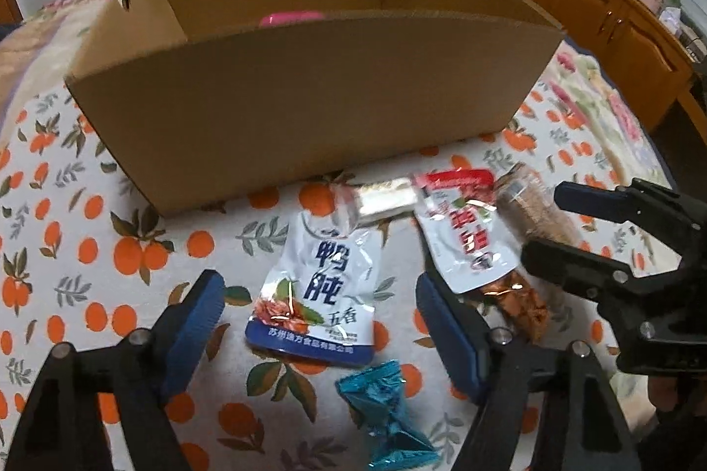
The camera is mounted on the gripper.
Q: If the gripper fingers can only open to 0.05 m, is the blue-lettered packet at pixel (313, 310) too wide to fit between them? Format: JSON
A: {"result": true}
Q: left or right: which way does the orange-print cloth at pixel (78, 262) go to reach the blue-lettered packet? Format: JSON
A: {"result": "right"}
Q: Relative position in the image: is the orange-print cloth at pixel (78, 262) right or left of the cardboard box at pixel (209, 106)? Format: JSON
A: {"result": "left"}
Q: To place the orange-print cloth at pixel (78, 262) at the cardboard box at pixel (209, 106), would a person move it down or up in the picture? Format: JSON
A: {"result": "up"}
Q: Using the blue-lettered packet as the anchor, which vertical direction in the image is the cardboard box at pixel (209, 106)? Answer up or down. Format: JSON
A: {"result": "up"}
